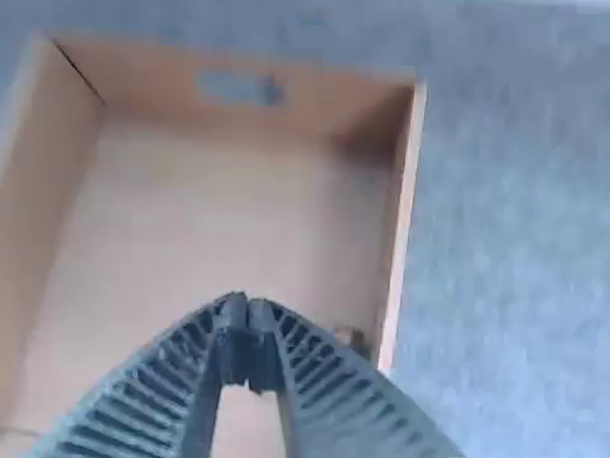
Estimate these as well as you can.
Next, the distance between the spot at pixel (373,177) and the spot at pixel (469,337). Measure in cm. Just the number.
10.6
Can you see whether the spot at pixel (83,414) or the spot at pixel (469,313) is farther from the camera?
spot at pixel (469,313)
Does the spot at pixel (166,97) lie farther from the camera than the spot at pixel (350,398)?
yes
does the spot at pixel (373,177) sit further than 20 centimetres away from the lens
yes
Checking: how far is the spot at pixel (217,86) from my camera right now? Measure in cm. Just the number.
33.2
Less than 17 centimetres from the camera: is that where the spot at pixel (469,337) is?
no
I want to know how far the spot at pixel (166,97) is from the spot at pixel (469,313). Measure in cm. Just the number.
21.8
